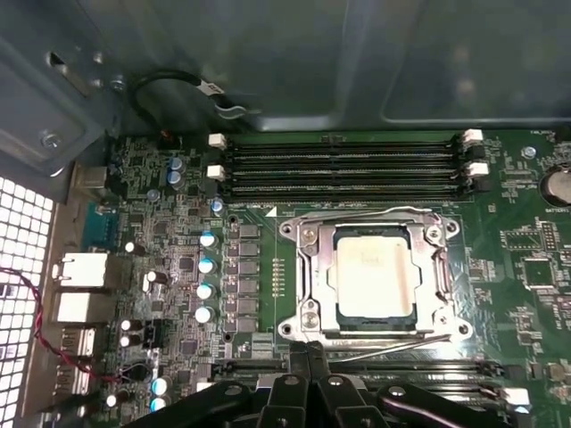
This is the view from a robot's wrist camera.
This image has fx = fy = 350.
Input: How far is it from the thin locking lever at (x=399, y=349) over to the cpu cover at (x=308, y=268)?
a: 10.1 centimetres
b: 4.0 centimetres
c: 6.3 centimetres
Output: c
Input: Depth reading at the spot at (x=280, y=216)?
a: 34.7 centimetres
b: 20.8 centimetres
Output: b
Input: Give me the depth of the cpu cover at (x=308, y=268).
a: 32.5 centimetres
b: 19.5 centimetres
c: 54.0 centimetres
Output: b
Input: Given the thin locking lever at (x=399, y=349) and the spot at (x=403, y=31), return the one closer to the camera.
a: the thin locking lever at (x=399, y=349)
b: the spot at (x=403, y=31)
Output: b
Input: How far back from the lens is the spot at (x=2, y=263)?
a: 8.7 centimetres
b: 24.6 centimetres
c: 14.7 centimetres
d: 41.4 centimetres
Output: c
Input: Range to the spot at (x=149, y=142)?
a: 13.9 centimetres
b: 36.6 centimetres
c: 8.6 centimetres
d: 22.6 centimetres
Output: d
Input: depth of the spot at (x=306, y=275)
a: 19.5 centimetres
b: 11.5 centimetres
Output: a
